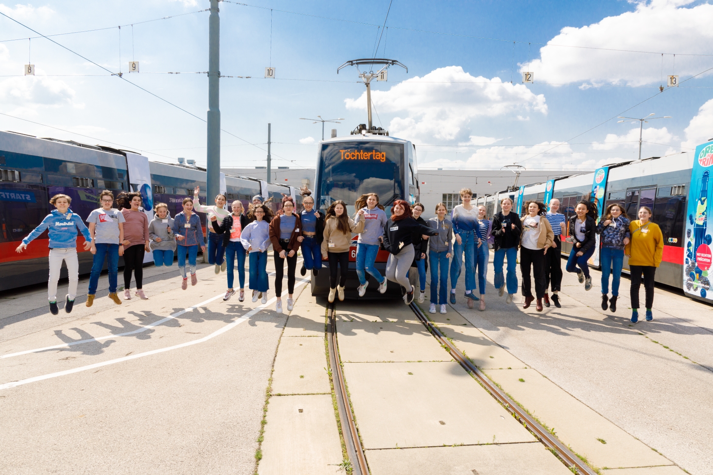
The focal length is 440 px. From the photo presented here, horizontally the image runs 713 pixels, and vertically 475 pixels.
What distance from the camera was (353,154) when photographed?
27.8 ft

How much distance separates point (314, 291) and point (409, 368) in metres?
3.32

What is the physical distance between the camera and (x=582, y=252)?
7.15 m

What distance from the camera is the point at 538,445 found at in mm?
3012

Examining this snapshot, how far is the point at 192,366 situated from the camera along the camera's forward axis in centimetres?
447

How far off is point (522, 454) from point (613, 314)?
5148mm

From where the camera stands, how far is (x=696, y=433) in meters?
3.23

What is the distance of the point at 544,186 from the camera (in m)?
19.0

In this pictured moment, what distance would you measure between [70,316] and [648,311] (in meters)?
8.72

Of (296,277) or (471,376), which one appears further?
(296,277)

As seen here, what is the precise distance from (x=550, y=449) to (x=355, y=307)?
4.69 metres

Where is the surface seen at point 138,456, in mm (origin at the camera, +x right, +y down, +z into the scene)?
(-1405, 1408, 2814)

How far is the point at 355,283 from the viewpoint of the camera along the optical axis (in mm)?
7305

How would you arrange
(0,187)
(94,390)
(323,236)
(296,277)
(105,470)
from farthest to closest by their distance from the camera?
(296,277) > (0,187) > (323,236) > (94,390) > (105,470)

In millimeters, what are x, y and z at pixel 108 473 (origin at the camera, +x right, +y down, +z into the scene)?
(-1487, 1418, 2621)

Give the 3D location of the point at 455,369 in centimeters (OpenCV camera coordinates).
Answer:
(101, 136, 448)

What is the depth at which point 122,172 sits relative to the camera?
11.9 meters

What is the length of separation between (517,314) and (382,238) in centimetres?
255

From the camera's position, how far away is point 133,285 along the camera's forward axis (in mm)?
9570

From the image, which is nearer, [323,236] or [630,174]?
[323,236]

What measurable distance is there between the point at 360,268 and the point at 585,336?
329 centimetres

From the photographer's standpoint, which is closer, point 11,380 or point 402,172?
point 11,380

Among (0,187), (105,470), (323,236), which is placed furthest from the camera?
(0,187)
